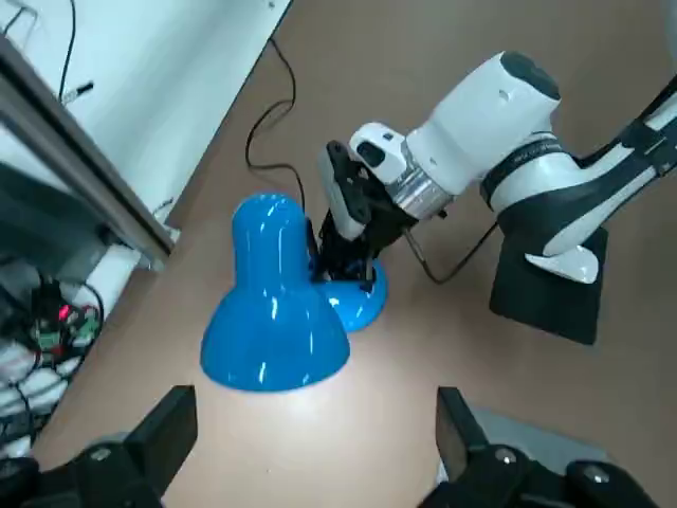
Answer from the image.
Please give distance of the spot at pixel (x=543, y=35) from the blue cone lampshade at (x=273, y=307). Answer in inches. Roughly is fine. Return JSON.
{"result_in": 34}
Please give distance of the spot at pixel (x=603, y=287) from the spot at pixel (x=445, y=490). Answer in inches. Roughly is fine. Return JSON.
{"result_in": 27}
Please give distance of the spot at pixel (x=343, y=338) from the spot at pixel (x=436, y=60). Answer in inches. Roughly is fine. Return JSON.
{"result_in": 27}
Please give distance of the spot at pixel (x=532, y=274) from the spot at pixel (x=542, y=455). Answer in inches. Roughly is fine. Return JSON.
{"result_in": 10}
